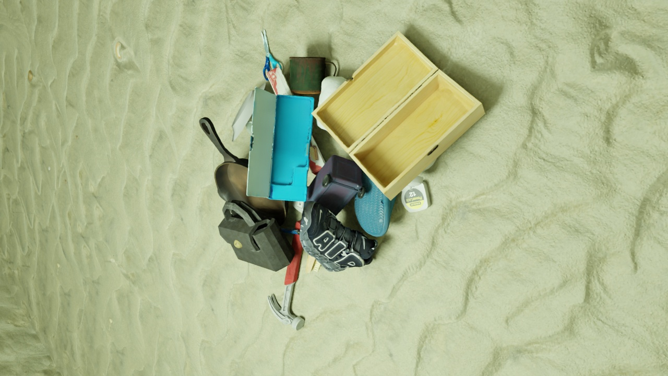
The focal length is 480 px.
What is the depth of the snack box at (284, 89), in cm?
117.8
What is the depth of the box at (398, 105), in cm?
96.3
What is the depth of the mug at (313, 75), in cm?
112.6
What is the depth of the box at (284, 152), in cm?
109.6
